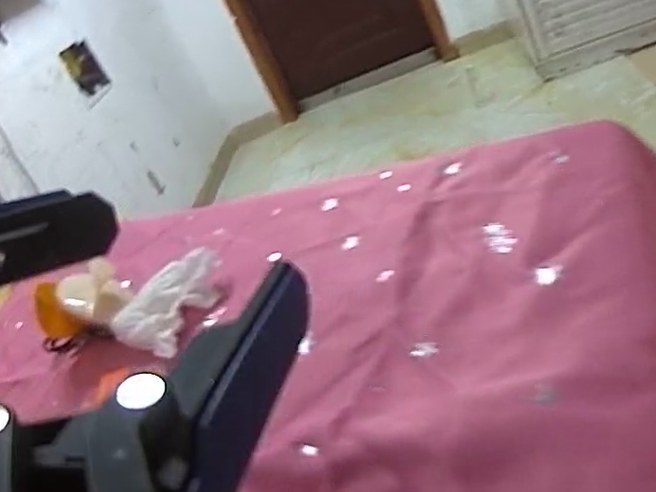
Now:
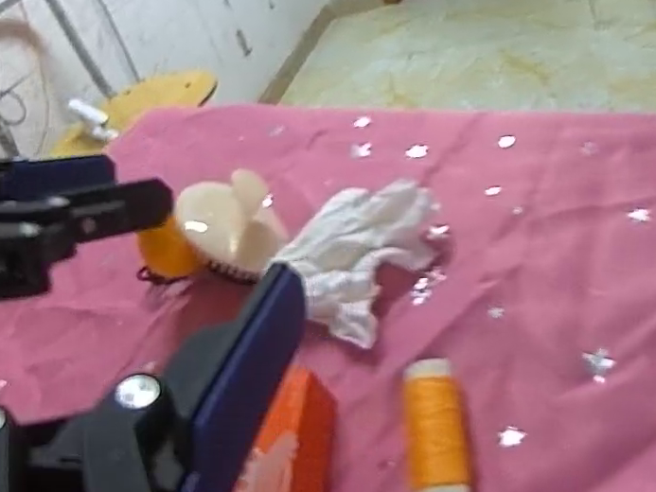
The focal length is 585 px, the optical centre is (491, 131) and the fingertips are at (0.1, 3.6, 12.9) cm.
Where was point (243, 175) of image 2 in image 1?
[97, 264]
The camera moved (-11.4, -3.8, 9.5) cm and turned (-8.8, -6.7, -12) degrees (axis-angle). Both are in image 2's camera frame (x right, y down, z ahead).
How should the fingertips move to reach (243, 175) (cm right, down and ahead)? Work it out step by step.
Match in image 1: (97, 264)
Lens distortion: too large to triangulate
Depth by eye ≈ 25.8 cm
Right of the camera ≈ -11.7 cm
Down from the camera ≈ 2.1 cm
Offset = (right, down, depth) − fingertips = (-11.7, 2.1, 25.8) − (0.1, 3.6, 12.9) = (-11.8, -1.5, 12.9) cm
If I closed now, would that point be between the fingertips? no
